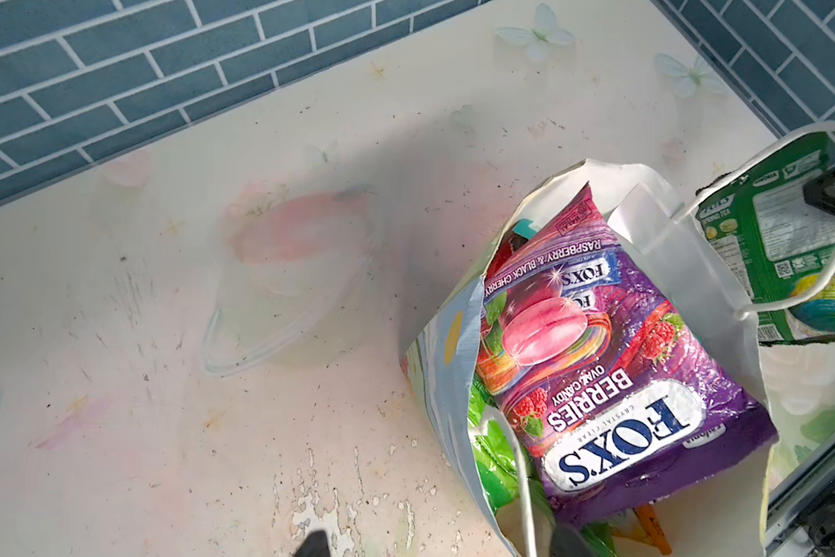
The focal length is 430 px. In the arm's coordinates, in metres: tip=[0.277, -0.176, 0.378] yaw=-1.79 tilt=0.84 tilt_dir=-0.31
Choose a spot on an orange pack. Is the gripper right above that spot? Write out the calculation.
Orange pack: pixel (653, 535)
Spot straight below the gripper: (396, 494)
Offset right in the image ≈ 0.155 m
Offset up in the image ≈ -0.018 m
Image right, in the arm's axes = (cos(yaw), sin(yaw)) = (cos(-1.79), sin(-1.79)) = (-0.217, -0.976)
Image up, in the arm's axes = (-sin(yaw), cos(yaw)) = (0.976, -0.217)
Move = offset right * image right + offset up * image up = 0.155 * (-0.217, -0.976) + (-0.018) * (0.976, -0.217) = (-0.051, -0.147) m
Goal = tip + move = (0.277, -0.176) + (-0.051, -0.147) = (0.226, -0.323) m
Length of the move = sqrt((-0.051)^2 + (-0.147)^2) = 0.156 m
Lined up (within 0.02 m)? 0.156 >= 0.02, so no
